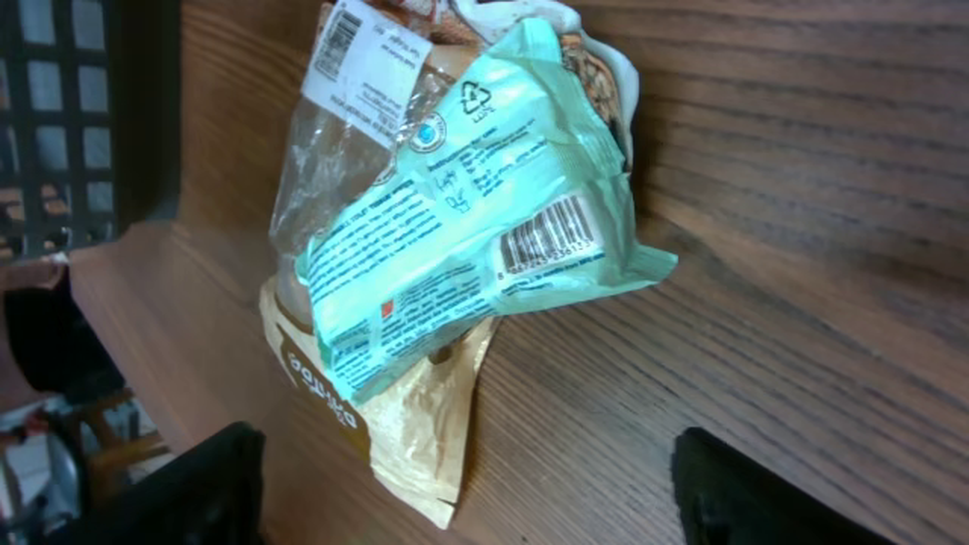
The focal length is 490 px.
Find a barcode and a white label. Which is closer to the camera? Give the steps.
Barcode: pixel (553, 235), depth ≈ 12.7 cm
White label: pixel (371, 53), depth ≈ 16.7 cm
Depths: 12.7 < 16.7
Closer: barcode
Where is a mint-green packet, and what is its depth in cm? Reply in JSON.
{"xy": [486, 232], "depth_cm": 14.1}
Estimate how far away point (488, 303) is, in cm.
13.4
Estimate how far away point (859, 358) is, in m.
0.12
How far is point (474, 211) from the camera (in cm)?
14.4
